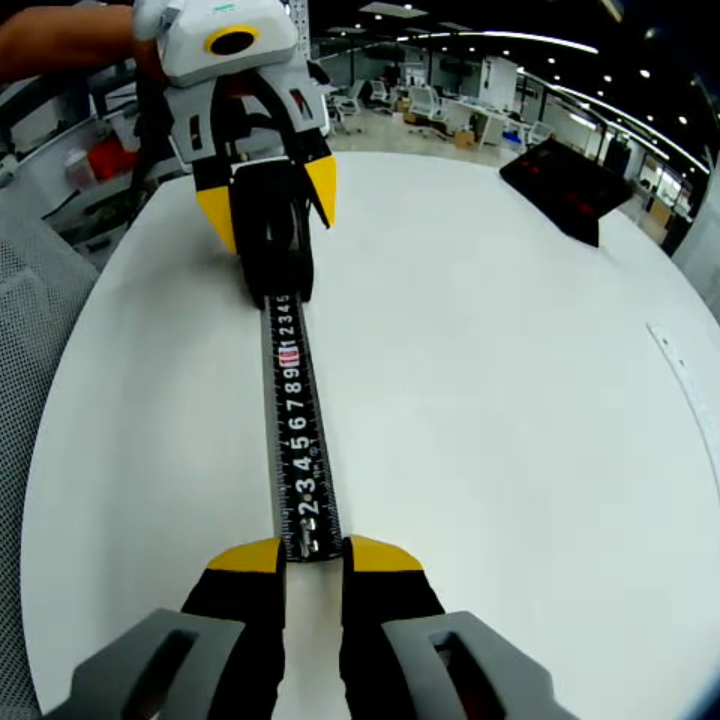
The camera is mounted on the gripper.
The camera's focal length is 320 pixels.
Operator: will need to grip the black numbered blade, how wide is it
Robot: 2.4 cm.
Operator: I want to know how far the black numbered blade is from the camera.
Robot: 11.7 cm.
